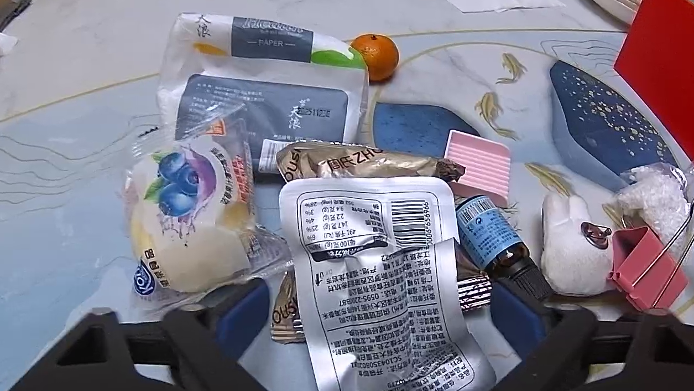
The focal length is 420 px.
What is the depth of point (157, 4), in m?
0.365
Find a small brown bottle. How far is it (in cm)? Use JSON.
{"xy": [495, 243], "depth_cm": 18.6}
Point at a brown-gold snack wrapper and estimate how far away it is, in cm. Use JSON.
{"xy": [362, 161], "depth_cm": 18.8}
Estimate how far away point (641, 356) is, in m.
0.068
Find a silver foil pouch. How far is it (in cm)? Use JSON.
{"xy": [384, 276], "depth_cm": 14.5}
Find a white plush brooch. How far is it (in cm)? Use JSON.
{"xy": [572, 248], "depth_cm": 18.3}
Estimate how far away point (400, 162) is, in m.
0.188
